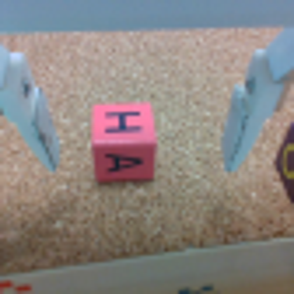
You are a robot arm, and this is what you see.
**Where along the depth axis is the pink cube, counting from the camera? Reply in plain English.**
The pink cube is at a depth of 20.4 cm.

**Estimate the pink cube's real width, not how big it looks in the image. Reply in plain English.**
Width-wise, the pink cube comes in at 3.5 cm.

